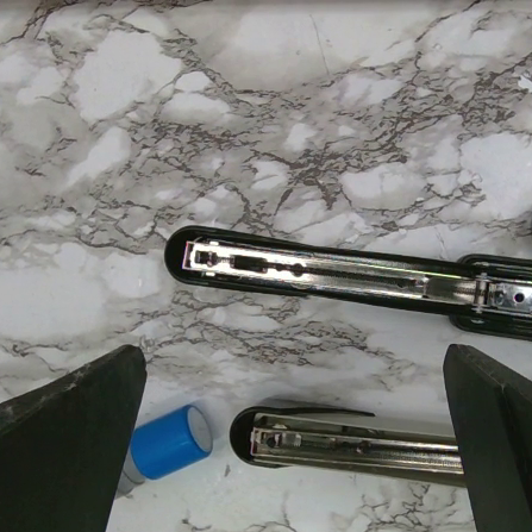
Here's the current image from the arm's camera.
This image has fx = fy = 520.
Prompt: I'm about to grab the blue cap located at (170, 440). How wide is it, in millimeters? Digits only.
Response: 25

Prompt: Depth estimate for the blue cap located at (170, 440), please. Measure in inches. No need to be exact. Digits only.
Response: 9

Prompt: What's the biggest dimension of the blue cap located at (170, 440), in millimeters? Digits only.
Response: 37

